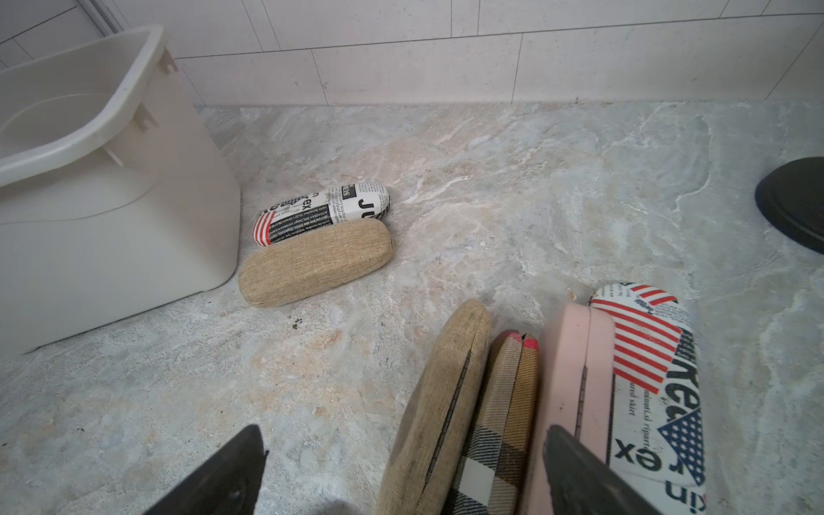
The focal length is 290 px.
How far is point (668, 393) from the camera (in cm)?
17.9
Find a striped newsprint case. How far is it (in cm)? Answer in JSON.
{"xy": [646, 379], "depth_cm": 18.7}
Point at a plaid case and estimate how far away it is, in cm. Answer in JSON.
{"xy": [499, 424], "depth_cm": 16.6}
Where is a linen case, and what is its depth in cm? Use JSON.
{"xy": [437, 401], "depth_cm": 18.0}
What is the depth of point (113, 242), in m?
0.247
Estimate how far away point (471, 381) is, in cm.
18.7
